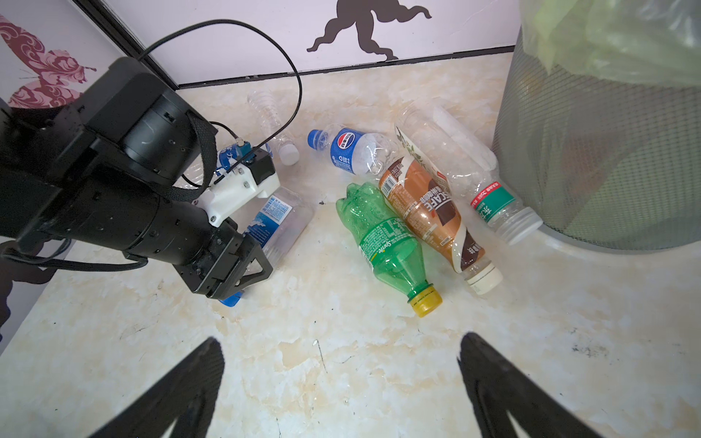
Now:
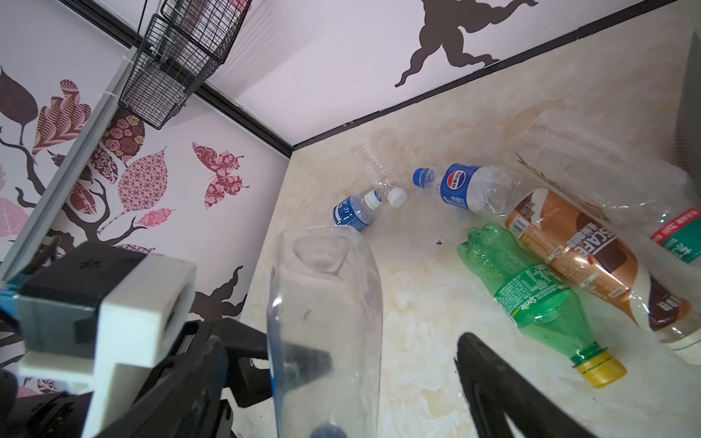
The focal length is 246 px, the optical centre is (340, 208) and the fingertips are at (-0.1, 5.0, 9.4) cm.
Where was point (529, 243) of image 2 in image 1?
[394, 200]
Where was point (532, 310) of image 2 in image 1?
[386, 253]
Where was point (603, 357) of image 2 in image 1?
[429, 290]
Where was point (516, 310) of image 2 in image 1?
[374, 254]
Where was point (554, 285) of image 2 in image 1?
[405, 233]
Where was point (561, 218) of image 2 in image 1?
[419, 180]
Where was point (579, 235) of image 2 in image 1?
[429, 194]
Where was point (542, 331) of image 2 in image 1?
[391, 274]
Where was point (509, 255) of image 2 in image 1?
[377, 208]
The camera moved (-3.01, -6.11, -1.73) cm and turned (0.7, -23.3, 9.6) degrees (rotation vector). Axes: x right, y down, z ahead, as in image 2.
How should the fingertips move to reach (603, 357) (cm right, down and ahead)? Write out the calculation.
Same point in image 1: (429, 290)
Lens distortion: small
Corrected for the turn = (429, 290) rotated by (-0.7, 23.3, -9.6) degrees = (590, 288)
Parallax in y = 288 - 357 = -69 px
Pixels from centre = 288 - 208 = 80 px
Depth = (focal length * move down - pixels from centre * move ahead) / parallax = (246 * (-6.11) - 80 * (-1.73)) / (-69) = (-1503.06 - (-138.4)) / (-69) = -1364.66 / (-69) = 19.8 cm
Right of the camera ≈ 21.2 cm
Down from the camera ≈ 11.3 cm
Offset = (right, down, depth) - fingertips = (21.2, 11.3, 19.8) - (-0.1, 5.0, 9.4) = (21.3, 6.3, 10.4) cm
Would closing now pinch that exact spot? no
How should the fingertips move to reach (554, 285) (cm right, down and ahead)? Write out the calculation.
Same point in image 1: (405, 233)
Lens distortion: small
Corrected for the turn = (405, 233) rotated by (-0.7, 23.3, -9.6) degrees = (537, 219)
Parallax in y = 219 - 285 = -66 px
Pixels from centre = 219 - 208 = 11 px
Depth = (focal length * move down - pixels from centre * move ahead) / parallax = (246 * (-6.11) - 11 * (-1.73)) / (-66) = (-1503.06 - (-19.03)) / (-66) = -1484.03 / (-66) = 22.5 cm
Right of the camera ≈ 19.7 cm
Down from the camera ≈ 6.7 cm
Offset = (right, down, depth) - fingertips = (19.7, 6.7, 22.5) - (-0.1, 5.0, 9.4) = (19.8, 1.7, 13.1) cm
Would closing now pinch that exact spot? no
